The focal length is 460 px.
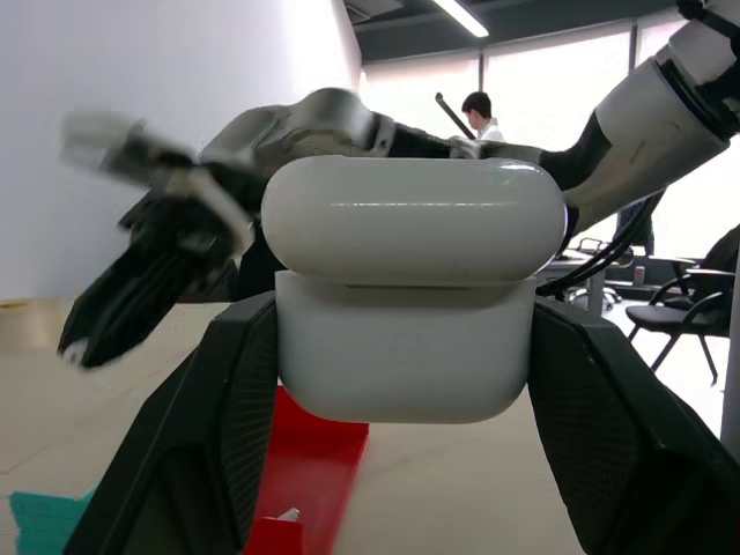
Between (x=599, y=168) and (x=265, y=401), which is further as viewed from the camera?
(x=599, y=168)

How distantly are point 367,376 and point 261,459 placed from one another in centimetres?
2.3

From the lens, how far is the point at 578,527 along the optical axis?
7.1cm

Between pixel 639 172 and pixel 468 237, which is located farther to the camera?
pixel 639 172

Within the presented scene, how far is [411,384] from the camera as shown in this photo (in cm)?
8.5

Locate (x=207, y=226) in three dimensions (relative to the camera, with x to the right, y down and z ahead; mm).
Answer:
(-92, -31, 259)

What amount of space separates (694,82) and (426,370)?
11.39 inches

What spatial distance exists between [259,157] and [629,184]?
25.0 centimetres

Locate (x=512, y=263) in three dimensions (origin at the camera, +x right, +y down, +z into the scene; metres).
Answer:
(0.024, -0.003, 0.076)

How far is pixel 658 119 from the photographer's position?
0.920 ft

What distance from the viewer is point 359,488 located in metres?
0.314

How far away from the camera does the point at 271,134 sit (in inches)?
11.78

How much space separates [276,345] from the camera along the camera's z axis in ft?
0.299

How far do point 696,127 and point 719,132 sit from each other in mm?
14

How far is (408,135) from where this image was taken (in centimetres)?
34.5

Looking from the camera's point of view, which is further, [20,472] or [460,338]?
[20,472]

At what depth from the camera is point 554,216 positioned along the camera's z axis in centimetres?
7.5

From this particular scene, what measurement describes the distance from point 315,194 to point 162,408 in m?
0.039

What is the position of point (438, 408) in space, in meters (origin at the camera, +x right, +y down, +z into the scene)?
(0.013, 0.024, 0.085)

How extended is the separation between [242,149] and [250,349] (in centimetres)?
25.2

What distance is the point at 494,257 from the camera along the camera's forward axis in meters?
0.076
